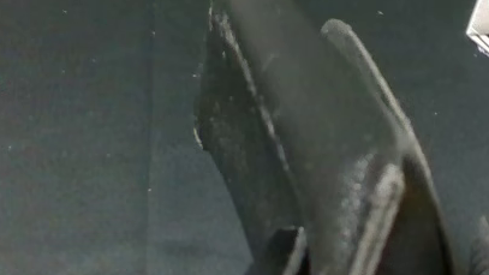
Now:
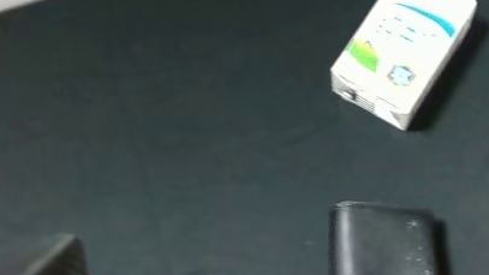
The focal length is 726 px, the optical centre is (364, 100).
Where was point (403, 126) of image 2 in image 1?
out of view
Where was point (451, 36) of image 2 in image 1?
out of view
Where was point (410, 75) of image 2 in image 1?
out of view
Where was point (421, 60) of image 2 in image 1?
out of view
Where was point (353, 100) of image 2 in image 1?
out of view
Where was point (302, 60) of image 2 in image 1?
out of view
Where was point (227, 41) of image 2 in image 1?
out of view
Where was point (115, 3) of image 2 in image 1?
out of view
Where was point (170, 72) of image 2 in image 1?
out of view
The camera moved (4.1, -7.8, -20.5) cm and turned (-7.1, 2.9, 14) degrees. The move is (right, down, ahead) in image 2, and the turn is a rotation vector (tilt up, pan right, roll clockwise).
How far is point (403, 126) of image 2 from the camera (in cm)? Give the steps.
In image 1: out of view, so can't triangulate
Depth by eye ≈ 54.0 cm
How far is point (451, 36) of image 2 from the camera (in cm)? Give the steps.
In image 1: out of view, so can't triangulate
Depth by eye ≈ 53.5 cm
